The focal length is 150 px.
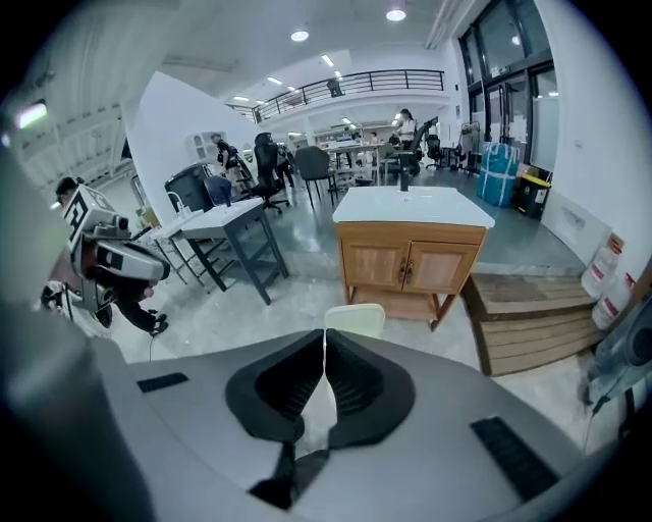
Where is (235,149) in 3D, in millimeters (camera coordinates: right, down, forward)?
(-1832, -2216, 2514)

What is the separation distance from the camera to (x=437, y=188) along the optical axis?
68.1 cm

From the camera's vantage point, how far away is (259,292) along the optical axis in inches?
46.05

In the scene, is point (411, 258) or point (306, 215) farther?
point (306, 215)

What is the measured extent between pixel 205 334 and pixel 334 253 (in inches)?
52.60

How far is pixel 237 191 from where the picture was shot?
210.3cm

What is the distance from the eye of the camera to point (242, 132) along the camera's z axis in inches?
132.39

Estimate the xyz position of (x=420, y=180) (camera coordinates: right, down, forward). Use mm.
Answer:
(2037, -1642, 2804)

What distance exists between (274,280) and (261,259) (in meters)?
0.263

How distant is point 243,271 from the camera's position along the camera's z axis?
1.393 m

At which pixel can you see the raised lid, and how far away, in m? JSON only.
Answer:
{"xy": [357, 317], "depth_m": 0.441}

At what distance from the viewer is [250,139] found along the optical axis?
367.7cm

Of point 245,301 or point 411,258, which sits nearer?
point 411,258

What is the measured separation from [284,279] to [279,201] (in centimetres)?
153.8

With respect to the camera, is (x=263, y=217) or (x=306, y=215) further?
(x=306, y=215)

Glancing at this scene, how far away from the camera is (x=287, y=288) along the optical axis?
4.582 feet

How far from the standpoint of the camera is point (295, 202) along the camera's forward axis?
2614 millimetres

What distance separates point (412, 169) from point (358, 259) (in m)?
1.672
